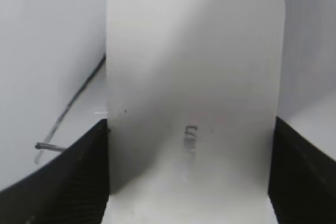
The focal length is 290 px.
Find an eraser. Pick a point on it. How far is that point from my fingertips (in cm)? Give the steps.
Where the fingertips would meet: pixel (188, 136), depth: about 12.1 cm
Eraser: pixel (192, 80), depth: about 10.1 cm
Forward = object depth - fingertip depth = 10.1 - 12.1 = -2.0 cm
Right of the fingertips: about 0.2 cm
Down from the fingertips: about -2.4 cm
Distance = sqrt(forward^2 + right^2 + down^2) = sqrt((-2.0)^2 + 0.2^2 + (-2.4)^2) = 3.1 cm
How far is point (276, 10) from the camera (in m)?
0.098
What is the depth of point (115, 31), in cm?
10.1
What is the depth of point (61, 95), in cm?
14.0
